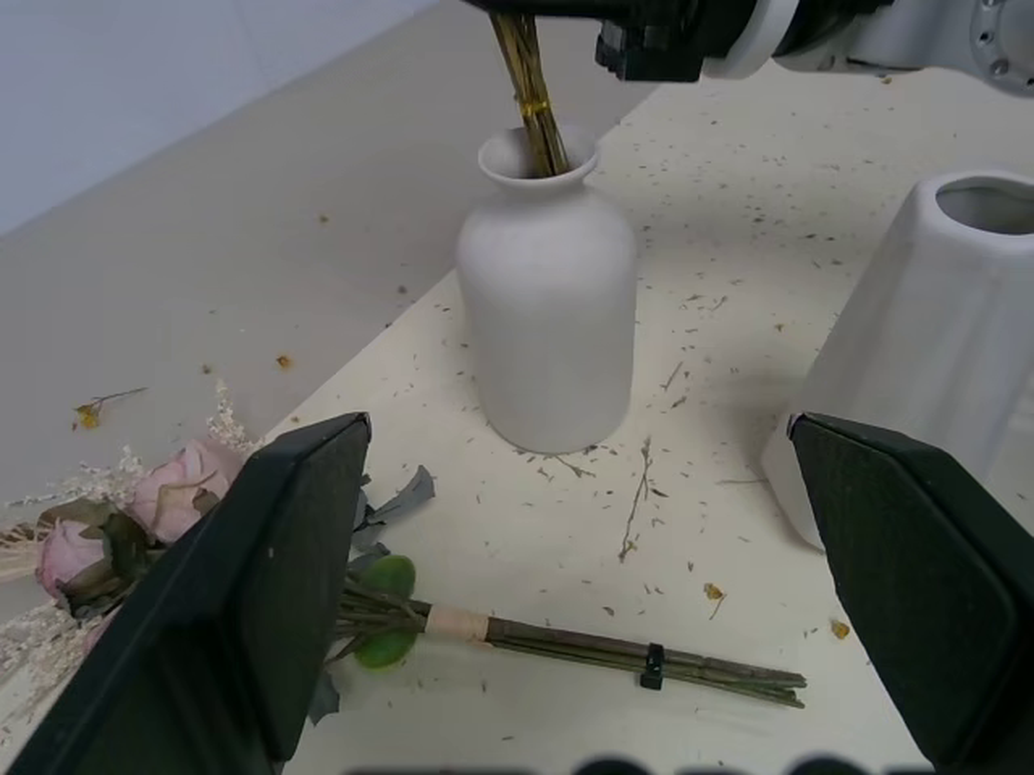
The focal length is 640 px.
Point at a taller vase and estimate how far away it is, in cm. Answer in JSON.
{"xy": [546, 249], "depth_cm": 22.9}
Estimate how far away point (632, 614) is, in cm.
25.0
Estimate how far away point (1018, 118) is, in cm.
46.0
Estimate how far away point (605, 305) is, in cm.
24.7
